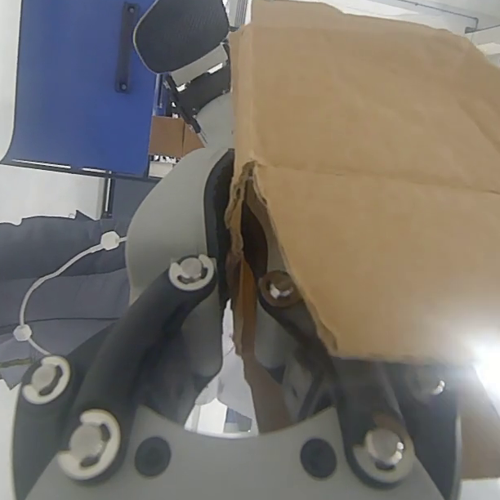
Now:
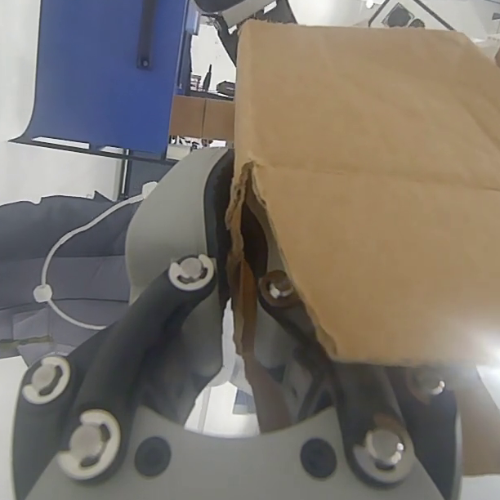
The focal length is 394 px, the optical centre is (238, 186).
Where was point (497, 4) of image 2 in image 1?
[469, 18]
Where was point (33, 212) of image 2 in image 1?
[14, 233]
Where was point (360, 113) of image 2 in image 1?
moved
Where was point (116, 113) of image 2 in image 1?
[96, 135]
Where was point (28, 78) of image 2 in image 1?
[7, 104]
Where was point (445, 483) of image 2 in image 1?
on the gripper
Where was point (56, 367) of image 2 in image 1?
on the gripper
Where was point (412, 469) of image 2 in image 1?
on the gripper
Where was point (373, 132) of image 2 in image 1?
moved
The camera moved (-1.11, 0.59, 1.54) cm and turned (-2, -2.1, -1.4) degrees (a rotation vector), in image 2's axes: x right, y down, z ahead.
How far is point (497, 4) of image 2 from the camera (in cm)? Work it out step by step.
Match in image 1: (469, 18)
Lens distortion: too large to triangulate
Depth ≈ 579.5 cm
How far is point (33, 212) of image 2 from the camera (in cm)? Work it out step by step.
Match in image 1: (14, 233)
Lens distortion: too large to triangulate
Depth ≈ 94.9 cm
